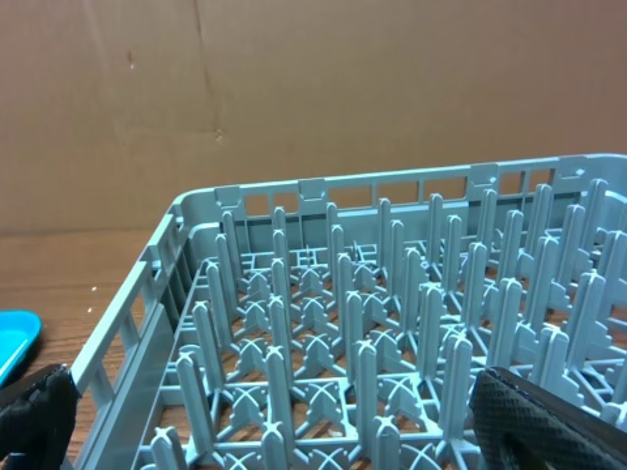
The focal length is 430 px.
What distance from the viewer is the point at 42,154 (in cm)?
59.1

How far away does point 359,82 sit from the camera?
0.551 meters

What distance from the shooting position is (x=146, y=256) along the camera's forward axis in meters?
0.285

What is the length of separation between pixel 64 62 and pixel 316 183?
0.420m

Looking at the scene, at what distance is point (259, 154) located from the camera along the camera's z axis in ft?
1.941

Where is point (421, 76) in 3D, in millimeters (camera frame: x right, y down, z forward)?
(135, -201, 548)

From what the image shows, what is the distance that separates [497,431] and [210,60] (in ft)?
1.798

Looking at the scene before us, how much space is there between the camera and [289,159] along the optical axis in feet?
1.951

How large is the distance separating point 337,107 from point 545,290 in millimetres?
357

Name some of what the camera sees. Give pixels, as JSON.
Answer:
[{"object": "grey dishwasher rack", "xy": [382, 327]}]

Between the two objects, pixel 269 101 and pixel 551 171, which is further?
pixel 269 101

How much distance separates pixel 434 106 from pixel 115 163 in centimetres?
45.2

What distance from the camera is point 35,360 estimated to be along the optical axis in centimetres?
37.3

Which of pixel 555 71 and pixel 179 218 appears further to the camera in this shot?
pixel 555 71

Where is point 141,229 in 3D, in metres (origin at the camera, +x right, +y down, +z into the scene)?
(-0.267, -0.009, 0.635)

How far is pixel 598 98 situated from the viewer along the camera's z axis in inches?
22.20

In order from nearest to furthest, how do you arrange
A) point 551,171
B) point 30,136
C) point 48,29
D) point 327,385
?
point 327,385 < point 551,171 < point 48,29 < point 30,136

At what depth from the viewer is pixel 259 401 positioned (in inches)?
11.72
